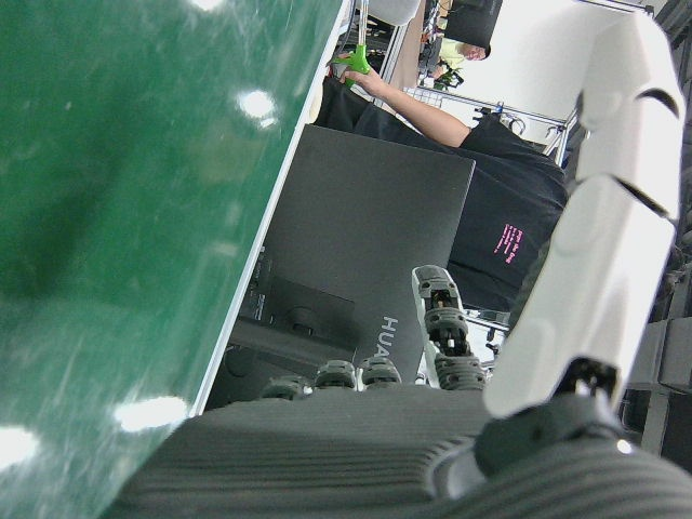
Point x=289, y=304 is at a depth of 678 mm.
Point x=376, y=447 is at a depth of 79 mm.
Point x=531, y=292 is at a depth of 81 mm.
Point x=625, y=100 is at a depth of 84 mm.
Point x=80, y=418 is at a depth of 166 mm.
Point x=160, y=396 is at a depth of 221 mm.
